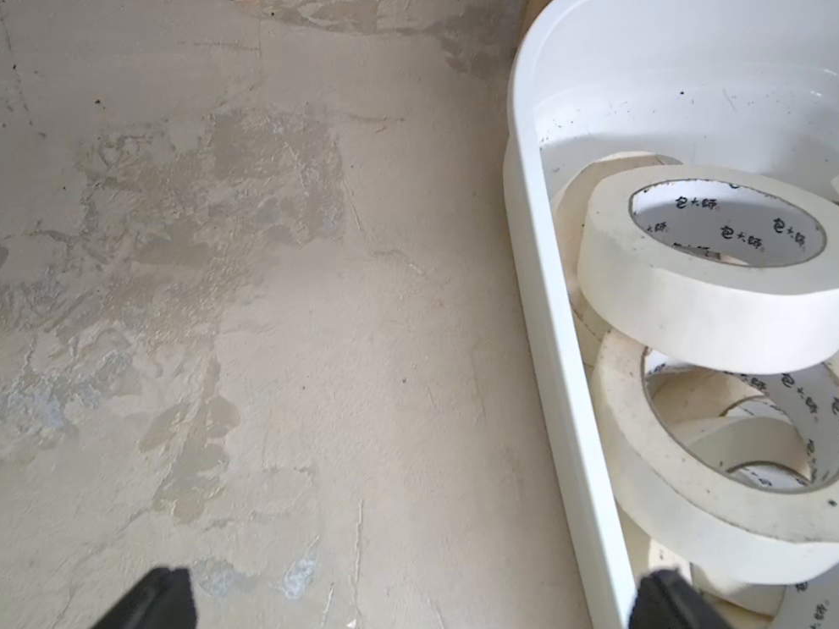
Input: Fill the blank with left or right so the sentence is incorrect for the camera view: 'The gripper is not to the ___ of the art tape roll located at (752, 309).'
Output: left
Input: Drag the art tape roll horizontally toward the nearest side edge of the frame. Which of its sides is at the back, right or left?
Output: left
